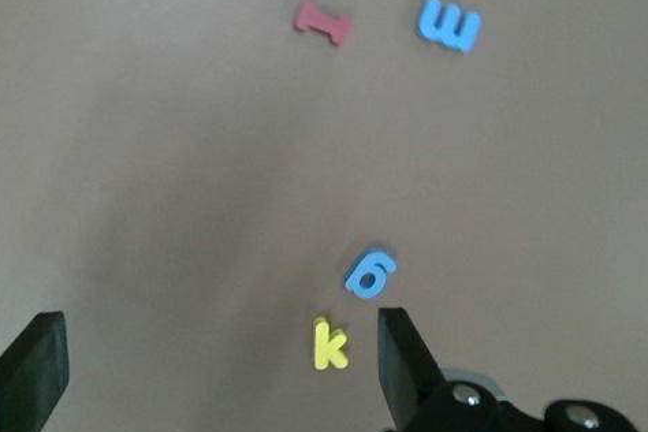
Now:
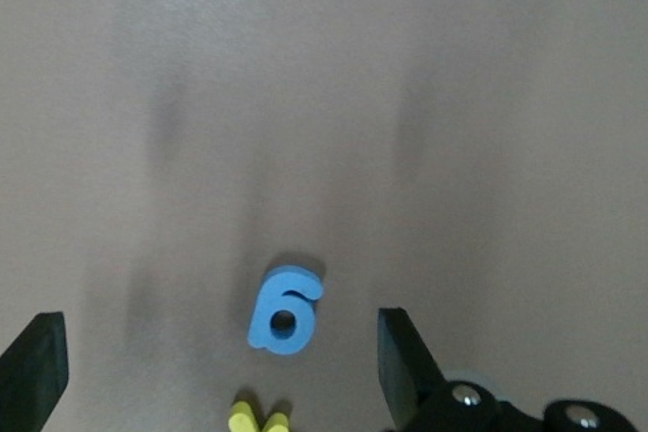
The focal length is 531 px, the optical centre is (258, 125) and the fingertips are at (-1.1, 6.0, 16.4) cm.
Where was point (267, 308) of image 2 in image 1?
[362, 270]
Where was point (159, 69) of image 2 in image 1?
[354, 117]
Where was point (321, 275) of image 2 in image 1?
[397, 259]
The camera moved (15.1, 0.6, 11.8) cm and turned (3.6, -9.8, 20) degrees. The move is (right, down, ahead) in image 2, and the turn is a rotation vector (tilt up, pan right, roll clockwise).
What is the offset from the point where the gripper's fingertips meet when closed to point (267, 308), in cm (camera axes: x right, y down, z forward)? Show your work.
In image 1: (362, 270)
Lens distortion: small
With the camera's turn undone = (362, 270) rotated by (-3.6, 9.8, -20) degrees = (515, 251)
Parallax in x = 515 − 267 = 248 px
Pixels from centre = 515 − 258 = 257 px
Depth = (focal length × move right − pixels from centre × move ahead) / parallax = (531 × 15.1 − 257 × 11.8) / 248 = (8018.1 − 3032.6) / 248 = 4985.5 / 248 = 20.1 cm
Right of the camera = (x − centre x) × depth / focal length = (267 − 258) × 20.1 / 531 = 0.3 cm
Down from the camera = (y − centre y) × depth / focal length = (308 − 125) × 20.1 / 531 = 6.9 cm
From the fingertips = (right, down, depth) − fingertips = (0.3, 6.9, 20.1) − (-1.1, 6.0, 16.4) = (1.4, 0.9, 3.7) cm
Would closing now pinch that exact spot? no
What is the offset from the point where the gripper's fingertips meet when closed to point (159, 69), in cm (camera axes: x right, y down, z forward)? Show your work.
In image 1: (354, 117)
Lens distortion: small
With the camera's turn undone = (354, 117) rotated by (-3.6, 9.8, -20) degrees = (447, 100)
Parallax in x = 447 − 159 = 288 px
Pixels from centre = 447 − 258 = 189 px
Depth = (focal length × move right − pixels from centre × move ahead) / parallax = (531 × 15.1 − 189 × 11.8) / 288 = (8018.1 − 2230.2) / 288 = 5787.9 / 288 = 20.1 cm
Right of the camera = (x − centre x) × depth / focal length = (159 − 258) × 20.1 / 531 = -3.7 cm
Down from the camera = (y − centre y) × depth / focal length = (69 − 125) × 20.1 / 531 = -2.1 cm
From the fingertips = (right, down, depth) − fingertips = (-3.7, -2.1, 20.1) − (-1.1, 6.0, 16.4) = (-2.6, -8.1, 3.7) cm
Would closing now pinch that exact spot? no
